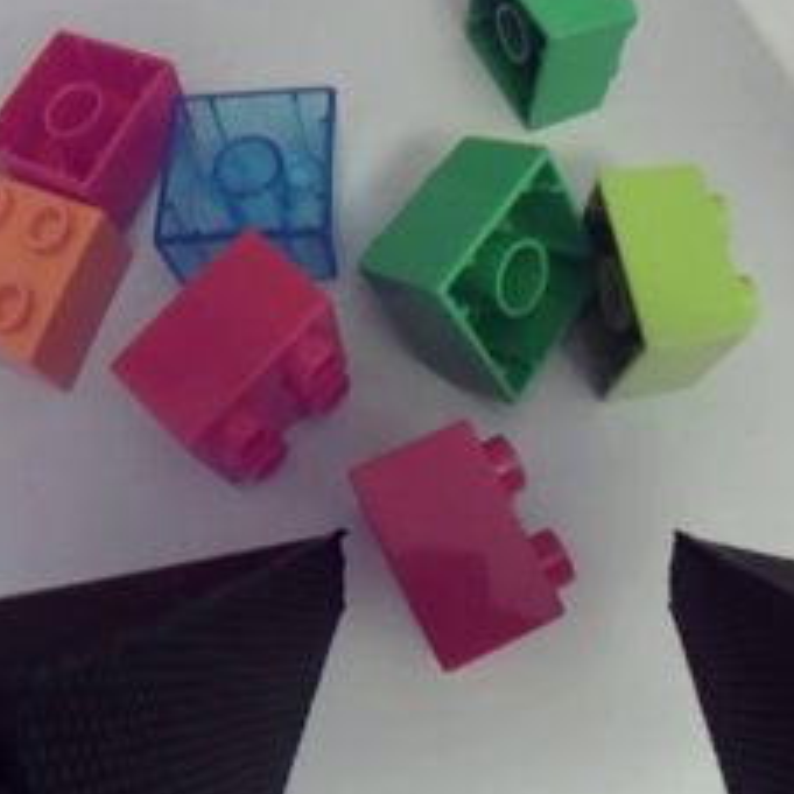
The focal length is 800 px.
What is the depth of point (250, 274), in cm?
11.7
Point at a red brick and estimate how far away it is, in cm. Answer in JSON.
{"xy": [463, 540], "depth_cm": 10.9}
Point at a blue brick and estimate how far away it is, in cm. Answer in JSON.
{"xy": [250, 173], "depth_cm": 13.5}
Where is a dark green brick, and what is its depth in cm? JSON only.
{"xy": [487, 264], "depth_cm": 12.6}
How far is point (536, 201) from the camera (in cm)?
13.4
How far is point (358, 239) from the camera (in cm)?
15.5
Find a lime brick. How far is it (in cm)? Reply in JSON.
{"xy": [669, 278], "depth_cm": 12.6}
